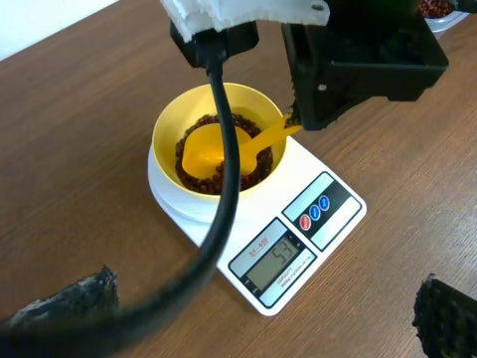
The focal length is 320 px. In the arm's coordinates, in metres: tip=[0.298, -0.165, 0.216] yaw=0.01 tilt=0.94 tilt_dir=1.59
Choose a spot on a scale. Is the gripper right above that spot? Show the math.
Scale: pixel (283, 242)
Going straight down, the gripper lands at: (270, 329)
Gap right in the image ≈ 0.011 m
Gap up in the image ≈ 0.078 m
Image right, in the arm's axes = (cos(yaw), sin(yaw)) = (cos(0.01), sin(0.01)) = (1.000, 0.010)
Image up, in the arm's axes = (-sin(yaw), cos(yaw)) = (-0.010, 1.000)
Move = gap right * image right + gap up * image up = 0.011 * (1.000, 0.010) + 0.078 * (-0.010, 1.000) = (0.010, 0.078) m
New position = tip + move = (0.298, -0.165) + (0.010, 0.078) = (0.308, -0.087) m
Length of the move = sqrt(0.010^2 + 0.078^2) = 0.079 m
Lined up (within 0.02 m)? 0.079 >= 0.02, so no
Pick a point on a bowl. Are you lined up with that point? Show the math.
Bowl: pixel (195, 204)
Going straight down, the gripper lands at: (270, 329)
Gap right in the image ≈ -0.072 m
Gap up in the image ≈ 0.105 m
Image right, in the arm's axes = (cos(yaw), sin(yaw)) = (cos(0.01), sin(0.01)) = (1.000, 0.010)
Image up, in the arm's axes = (-sin(yaw), cos(yaw)) = (-0.010, 1.000)
Move = gap right * image right + gap up * image up = -0.072 * (1.000, 0.010) + 0.105 * (-0.010, 1.000) = (-0.073, 0.104) m
New position = tip + move = (0.298, -0.165) + (-0.073, 0.104) = (0.225, -0.061) m
Length of the move = sqrt((-0.073)^2 + 0.104^2) = 0.127 m
Lined up (within 0.02 m)? 0.127 >= 0.02, so no
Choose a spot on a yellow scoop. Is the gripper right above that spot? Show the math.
Yellow scoop: pixel (204, 155)
Going straight down, the gripper lands at: (270, 329)
Gap right in the image ≈ -0.061 m
Gap up in the image ≈ 0.136 m
Image right, in the arm's axes = (cos(yaw), sin(yaw)) = (cos(0.01), sin(0.01)) = (1.000, 0.010)
Image up, in the arm's axes = (-sin(yaw), cos(yaw)) = (-0.010, 1.000)
Move = gap right * image right + gap up * image up = -0.061 * (1.000, 0.010) + 0.136 * (-0.010, 1.000) = (-0.062, 0.135) m
New position = tip + move = (0.298, -0.165) + (-0.062, 0.135) = (0.236, -0.030) m
Length of the move = sqrt((-0.062)^2 + 0.135^2) = 0.149 m
Lined up (within 0.02 m)? 0.149 >= 0.02, so no
